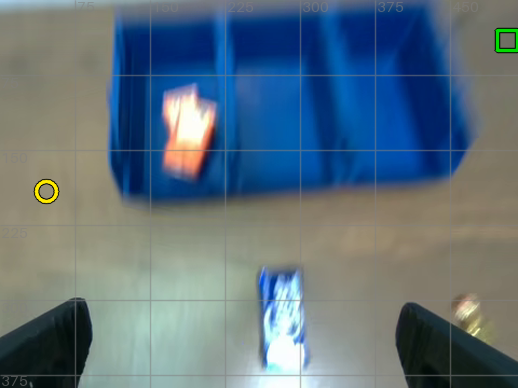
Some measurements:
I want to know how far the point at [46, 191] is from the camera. 33.5 cm
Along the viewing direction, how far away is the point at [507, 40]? 42.0 cm
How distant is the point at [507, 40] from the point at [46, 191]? 53.5 cm
